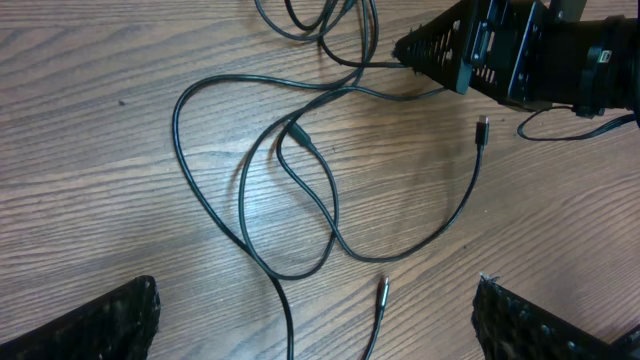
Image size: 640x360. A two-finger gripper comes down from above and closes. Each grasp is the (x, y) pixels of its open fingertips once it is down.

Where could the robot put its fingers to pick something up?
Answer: [[455, 160], [479, 117]]

